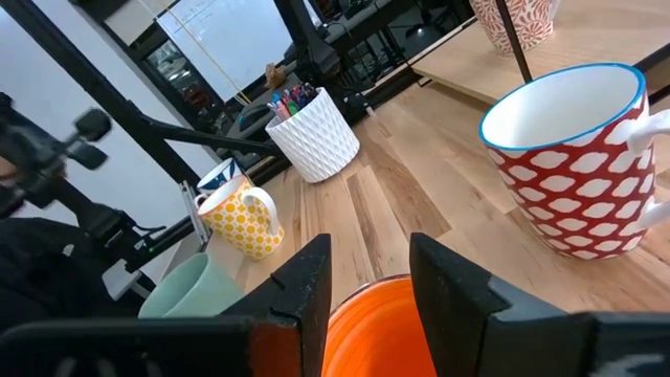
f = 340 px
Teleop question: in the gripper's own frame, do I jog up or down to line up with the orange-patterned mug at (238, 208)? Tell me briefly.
It's down.
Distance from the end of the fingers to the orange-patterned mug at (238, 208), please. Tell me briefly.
Around 0.372 meters to the orange-patterned mug at (238, 208).
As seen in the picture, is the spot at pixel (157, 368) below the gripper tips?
Yes.
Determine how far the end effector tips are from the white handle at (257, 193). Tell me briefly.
Estimated at 0.366 meters.
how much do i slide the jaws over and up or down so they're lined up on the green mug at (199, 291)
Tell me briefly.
Jog 0.143 meters to the left and 0.143 meters down.
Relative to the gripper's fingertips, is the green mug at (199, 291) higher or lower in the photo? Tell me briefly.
In the photo, the green mug at (199, 291) appears lower than the gripper's fingertips.
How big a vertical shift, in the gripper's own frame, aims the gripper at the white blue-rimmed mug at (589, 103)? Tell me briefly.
A correction of 0.033 meters up.
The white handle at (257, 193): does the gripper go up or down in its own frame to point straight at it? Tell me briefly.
Move the gripper down.
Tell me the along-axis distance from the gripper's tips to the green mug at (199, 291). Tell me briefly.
The green mug at (199, 291): 0.165 meters.
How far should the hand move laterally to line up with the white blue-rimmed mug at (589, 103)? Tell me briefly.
Just about 0.144 meters to the right.
